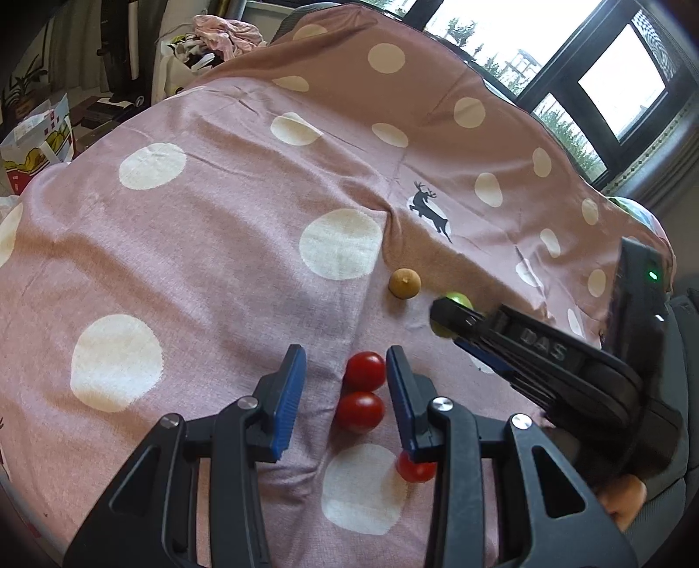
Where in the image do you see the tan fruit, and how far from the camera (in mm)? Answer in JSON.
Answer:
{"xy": [405, 283], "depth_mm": 221}

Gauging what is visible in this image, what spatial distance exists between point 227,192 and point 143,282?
0.345 ft

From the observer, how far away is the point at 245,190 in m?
0.212

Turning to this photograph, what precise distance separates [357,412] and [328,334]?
50 mm

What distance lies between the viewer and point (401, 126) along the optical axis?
0.418 meters

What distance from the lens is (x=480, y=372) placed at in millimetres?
233

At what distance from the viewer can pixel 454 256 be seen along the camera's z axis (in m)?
0.253

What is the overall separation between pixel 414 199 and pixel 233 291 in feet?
0.826

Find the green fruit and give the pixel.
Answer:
(458, 300)

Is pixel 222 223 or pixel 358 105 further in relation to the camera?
pixel 358 105

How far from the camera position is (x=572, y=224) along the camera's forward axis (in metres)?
0.458

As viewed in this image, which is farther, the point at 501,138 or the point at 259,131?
the point at 501,138

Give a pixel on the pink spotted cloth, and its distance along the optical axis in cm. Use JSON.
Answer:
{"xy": [210, 271], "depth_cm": 16.8}

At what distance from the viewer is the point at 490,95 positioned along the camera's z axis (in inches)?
14.96

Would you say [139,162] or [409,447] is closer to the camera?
[409,447]

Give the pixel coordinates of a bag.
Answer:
(35, 144)

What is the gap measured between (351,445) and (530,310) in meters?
0.266

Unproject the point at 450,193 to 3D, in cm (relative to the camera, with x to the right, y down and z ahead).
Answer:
(15.5, -14.3, 37.8)

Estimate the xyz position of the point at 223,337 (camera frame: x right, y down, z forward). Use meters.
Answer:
(-0.079, 0.032, 0.151)

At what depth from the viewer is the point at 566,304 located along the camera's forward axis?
410 millimetres

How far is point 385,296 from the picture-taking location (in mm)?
227
